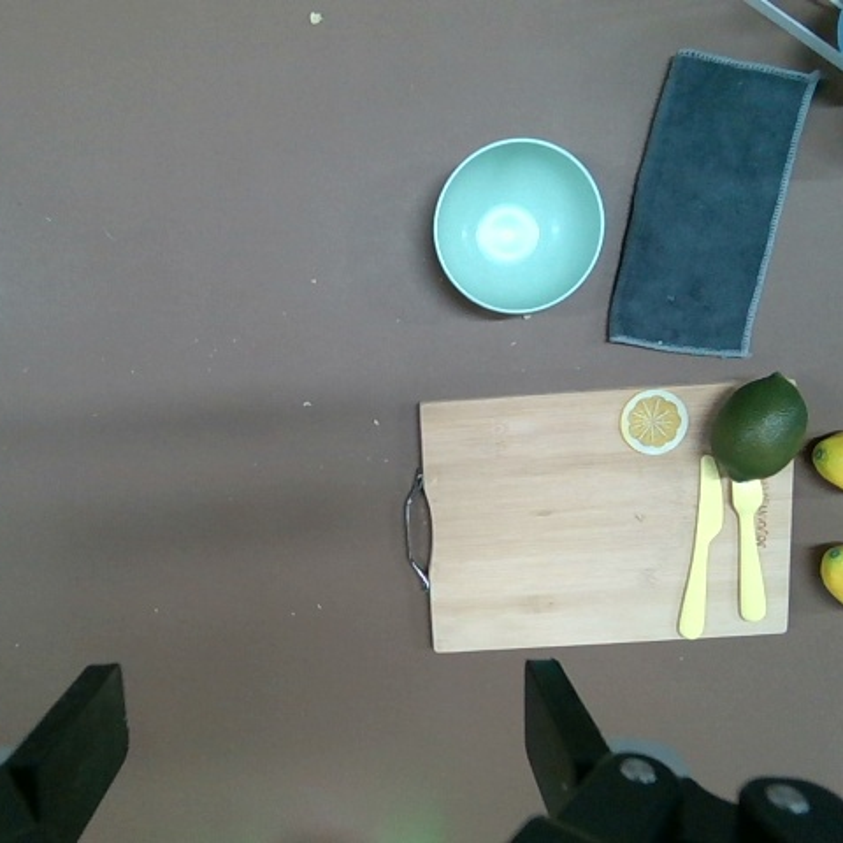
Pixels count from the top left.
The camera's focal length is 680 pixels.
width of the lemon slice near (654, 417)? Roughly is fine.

6 cm.

